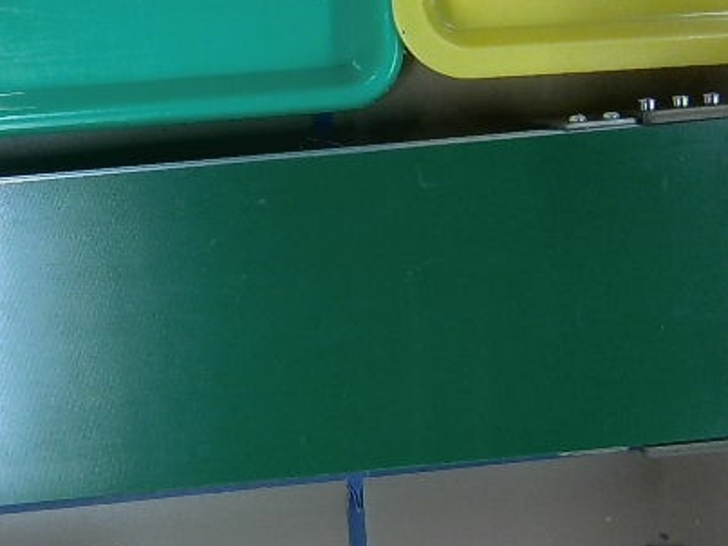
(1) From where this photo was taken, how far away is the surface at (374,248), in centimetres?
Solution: 37.6 centimetres
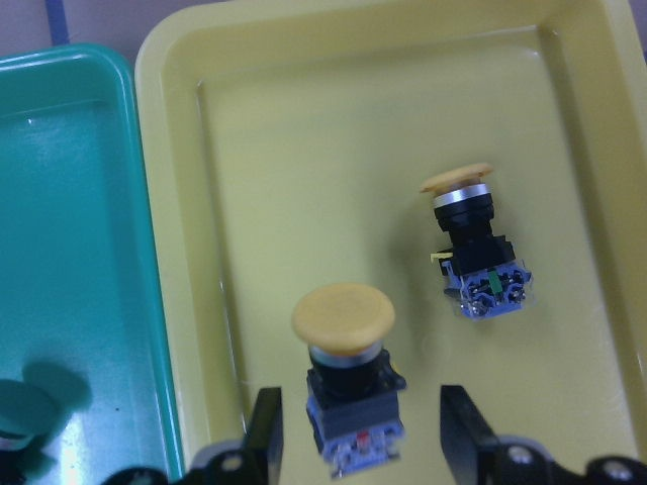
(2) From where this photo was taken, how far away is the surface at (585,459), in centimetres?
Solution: 24.6 centimetres
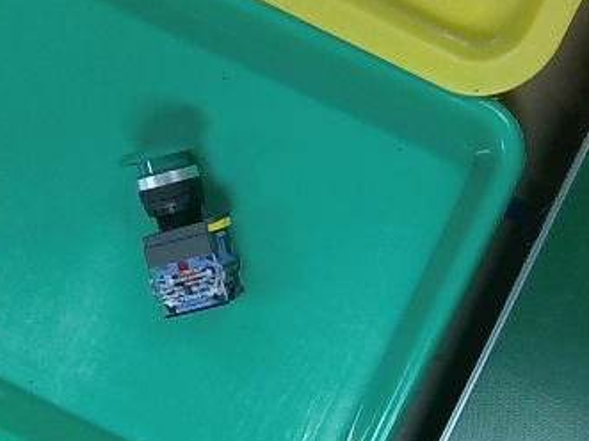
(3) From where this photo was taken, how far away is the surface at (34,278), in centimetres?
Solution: 43.2 centimetres
